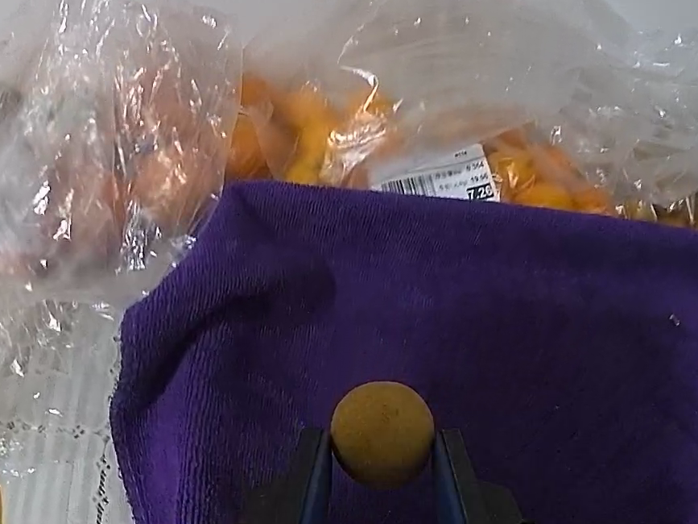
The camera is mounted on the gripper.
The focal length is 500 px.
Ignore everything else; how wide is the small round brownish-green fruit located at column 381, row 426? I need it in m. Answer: about 0.024 metres
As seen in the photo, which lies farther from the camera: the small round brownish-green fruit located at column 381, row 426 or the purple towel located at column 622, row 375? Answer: the purple towel
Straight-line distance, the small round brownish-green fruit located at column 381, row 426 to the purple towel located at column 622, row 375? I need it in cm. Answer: about 13.6 centimetres
